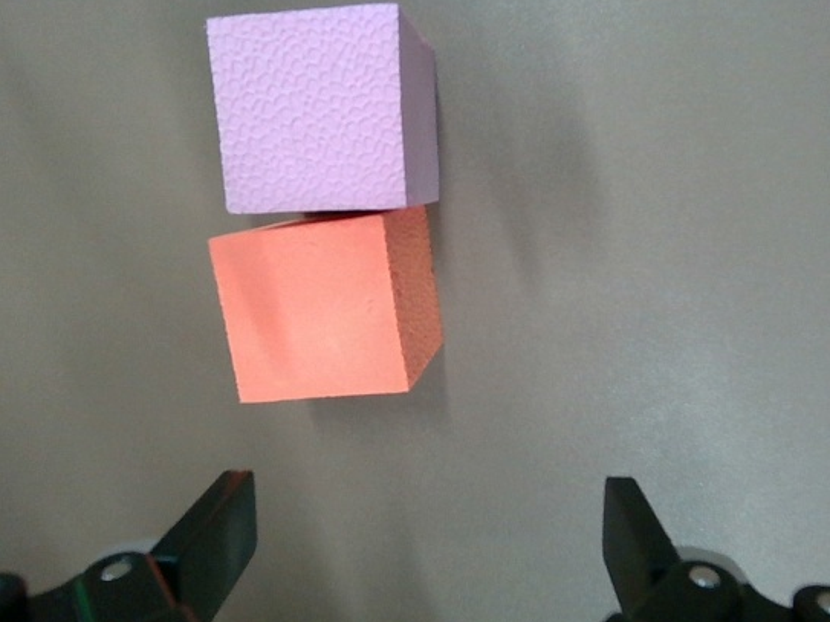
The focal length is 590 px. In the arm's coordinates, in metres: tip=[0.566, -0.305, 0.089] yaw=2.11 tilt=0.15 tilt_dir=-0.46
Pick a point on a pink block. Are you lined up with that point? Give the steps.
Pink block: at (326, 92)
Where the gripper would land: (472, 390)
Gap right in the picture ≈ -0.035 m
Gap up in the picture ≈ 0.117 m
Picture right, in the arm's axes = (cos(yaw), sin(yaw)) = (cos(2.11), sin(2.11)) = (-0.513, 0.858)
Picture up, in the arm's axes = (-sin(yaw), cos(yaw)) = (-0.858, -0.513)
Move = gap right × picture right + gap up × picture up = -0.035 × (-0.513, 0.858) + 0.117 × (-0.858, -0.513) = (-0.082, -0.090) m
Goal = tip + move = (0.566, -0.305) + (-0.082, -0.090) = (0.484, -0.395) m
Distance to move = √((-0.082)² + (-0.090)²) = 0.122 m
Lined up (within 0.02 m)? 0.122 ≥ 0.02, so no
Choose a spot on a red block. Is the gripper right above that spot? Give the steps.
Red block: at (329, 300)
Where the gripper would land: (472, 390)
Gap right in the picture ≈ -0.039 m
Gap up in the picture ≈ 0.051 m
Picture right, in the arm's axes = (cos(yaw), sin(yaw)) = (cos(2.11), sin(2.11)) = (-0.513, 0.858)
Picture up, in the arm's axes = (-sin(yaw), cos(yaw)) = (-0.858, -0.513)
Move = gap right × picture right + gap up × picture up = -0.039 × (-0.513, 0.858) + 0.051 × (-0.858, -0.513) = (-0.024, -0.060) m
Goal = tip + move = (0.566, -0.305) + (-0.024, -0.060) = (0.542, -0.365) m
Distance to move = √((-0.024)² + (-0.060)²) = 0.065 m
Lined up (within 0.02 m)? 0.065 ≥ 0.02, so no
